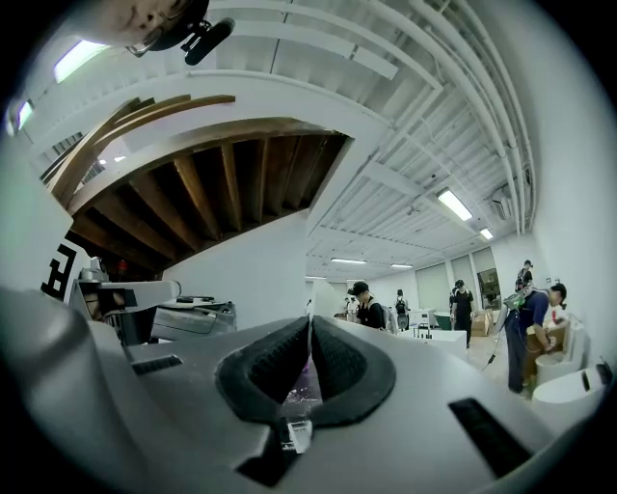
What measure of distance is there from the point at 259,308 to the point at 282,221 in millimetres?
1189

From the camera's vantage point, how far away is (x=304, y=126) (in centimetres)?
86.5

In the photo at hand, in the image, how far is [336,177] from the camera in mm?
1442

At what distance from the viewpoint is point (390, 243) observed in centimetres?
355.2

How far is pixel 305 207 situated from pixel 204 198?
54.60 inches

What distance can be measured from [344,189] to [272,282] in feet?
4.670

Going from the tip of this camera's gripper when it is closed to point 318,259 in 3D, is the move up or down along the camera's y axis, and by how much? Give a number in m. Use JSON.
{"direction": "down", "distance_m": 0.381}

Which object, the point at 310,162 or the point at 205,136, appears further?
the point at 310,162

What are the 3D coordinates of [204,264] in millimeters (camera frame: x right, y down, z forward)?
(-1250, 221, 1483)

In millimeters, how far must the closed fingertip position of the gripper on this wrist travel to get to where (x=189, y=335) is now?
491

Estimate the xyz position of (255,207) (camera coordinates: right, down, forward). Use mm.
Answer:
(-608, -421, 1517)

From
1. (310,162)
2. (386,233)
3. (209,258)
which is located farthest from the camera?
(386,233)

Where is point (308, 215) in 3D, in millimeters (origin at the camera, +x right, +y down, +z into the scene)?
(-48, -471, 2215)

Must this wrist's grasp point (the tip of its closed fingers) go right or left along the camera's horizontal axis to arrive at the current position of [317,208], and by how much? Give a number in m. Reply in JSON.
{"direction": "right", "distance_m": 0.099}

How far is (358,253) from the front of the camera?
4.323 metres

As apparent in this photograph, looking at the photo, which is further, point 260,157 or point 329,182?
point 329,182

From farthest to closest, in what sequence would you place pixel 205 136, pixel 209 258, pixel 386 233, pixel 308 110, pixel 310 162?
pixel 386 233 > pixel 209 258 > pixel 310 162 > pixel 308 110 > pixel 205 136

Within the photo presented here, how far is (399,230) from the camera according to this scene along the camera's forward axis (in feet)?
9.749

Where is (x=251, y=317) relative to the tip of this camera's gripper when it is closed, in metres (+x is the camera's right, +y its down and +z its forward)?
(-0.688, 0.781, 1.410)

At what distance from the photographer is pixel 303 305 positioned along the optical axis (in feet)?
6.035

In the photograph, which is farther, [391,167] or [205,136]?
[391,167]

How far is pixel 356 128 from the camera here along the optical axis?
3.078ft

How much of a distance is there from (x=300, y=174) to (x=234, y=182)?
0.684 meters

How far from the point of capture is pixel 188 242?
1.221 metres

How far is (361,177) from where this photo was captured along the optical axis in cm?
141.5

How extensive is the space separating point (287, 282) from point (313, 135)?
1.632 meters

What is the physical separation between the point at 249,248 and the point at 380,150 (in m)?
1.768
